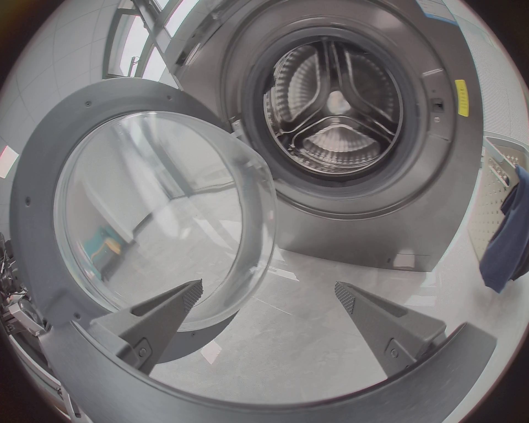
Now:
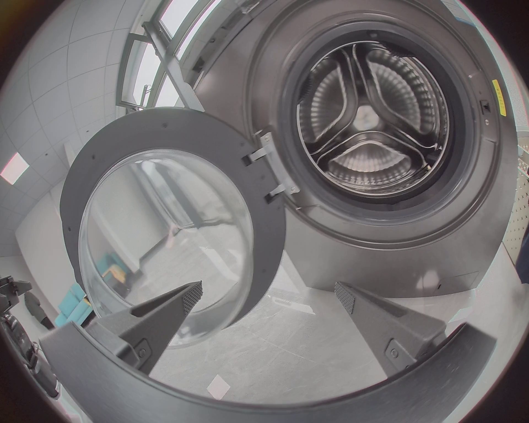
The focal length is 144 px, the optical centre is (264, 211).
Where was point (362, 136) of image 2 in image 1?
[333, 120]
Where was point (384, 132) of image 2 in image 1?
[353, 118]
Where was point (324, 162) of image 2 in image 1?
[299, 141]
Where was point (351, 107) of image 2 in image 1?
[325, 93]
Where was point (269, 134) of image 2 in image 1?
[239, 121]
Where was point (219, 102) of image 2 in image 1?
[200, 91]
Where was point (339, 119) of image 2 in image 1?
[312, 102]
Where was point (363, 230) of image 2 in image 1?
[315, 201]
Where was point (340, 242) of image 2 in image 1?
[298, 210]
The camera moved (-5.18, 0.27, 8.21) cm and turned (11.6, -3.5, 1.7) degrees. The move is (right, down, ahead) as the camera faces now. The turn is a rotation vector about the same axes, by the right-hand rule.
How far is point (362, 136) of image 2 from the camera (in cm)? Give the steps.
Same point in image 1: (333, 120)
Lens distortion: too large to triangulate
Depth ≈ 36.9 cm
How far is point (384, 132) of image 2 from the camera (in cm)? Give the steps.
Same point in image 1: (353, 118)
Lens distortion: too large to triangulate
Depth ≈ 31.9 cm
